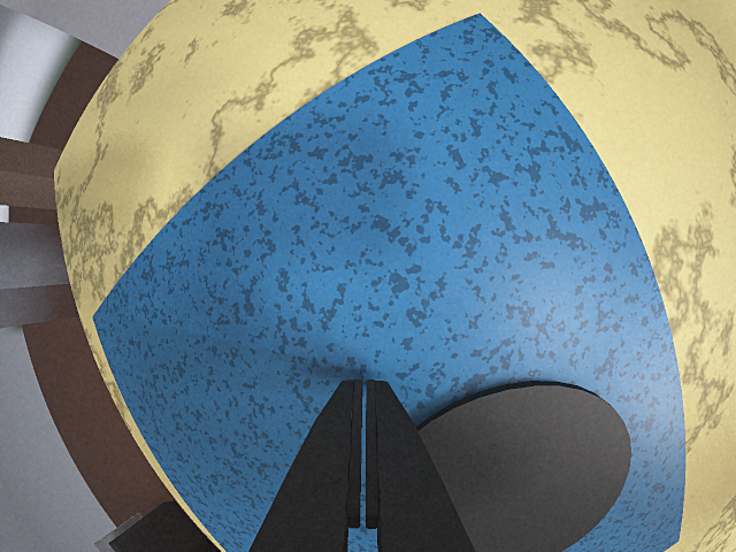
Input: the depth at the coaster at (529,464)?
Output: 7.3 cm
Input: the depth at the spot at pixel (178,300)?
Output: 10.5 cm
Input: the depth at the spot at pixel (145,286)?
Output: 11.1 cm
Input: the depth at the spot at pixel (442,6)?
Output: 7.7 cm
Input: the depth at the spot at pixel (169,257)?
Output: 10.6 cm
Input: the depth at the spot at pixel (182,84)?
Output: 10.5 cm
